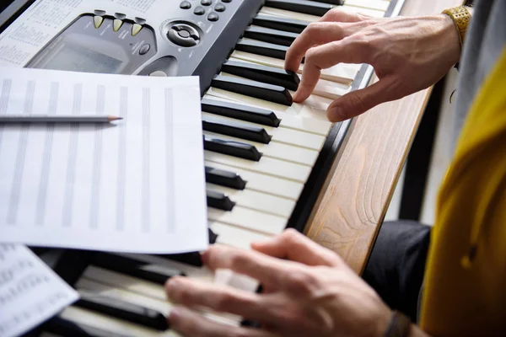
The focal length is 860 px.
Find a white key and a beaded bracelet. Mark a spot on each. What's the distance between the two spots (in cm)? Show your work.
White key: at (292, 120), depth ≈ 87.5 cm
Beaded bracelet: at (460, 19), depth ≈ 92.9 cm
Gap in the image plane ≈ 21.4 cm
Depth gap = 92.9 - 87.5 = 5.4 cm
Straight-line distance = √(gap in the image plane² + depth gap²) = √(21.4² + 5.4²) = 22.1 cm
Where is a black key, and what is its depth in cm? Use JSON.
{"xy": [124, 311], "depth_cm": 71.3}
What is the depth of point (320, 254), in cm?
75.8
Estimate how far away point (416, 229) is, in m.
1.056
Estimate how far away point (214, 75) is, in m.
0.914
